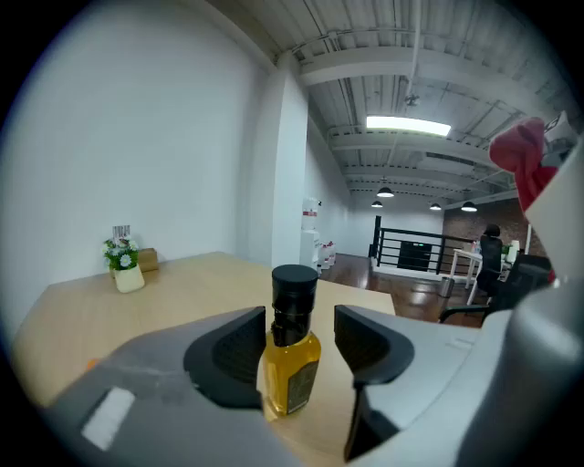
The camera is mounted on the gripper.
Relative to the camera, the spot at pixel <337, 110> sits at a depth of 1852 mm.
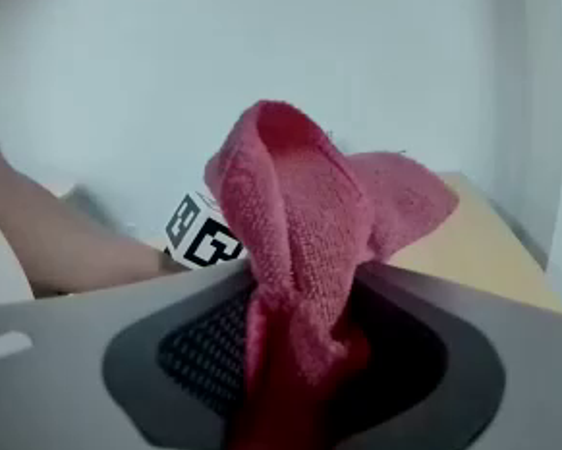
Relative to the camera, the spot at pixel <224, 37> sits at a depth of 1077 mm.
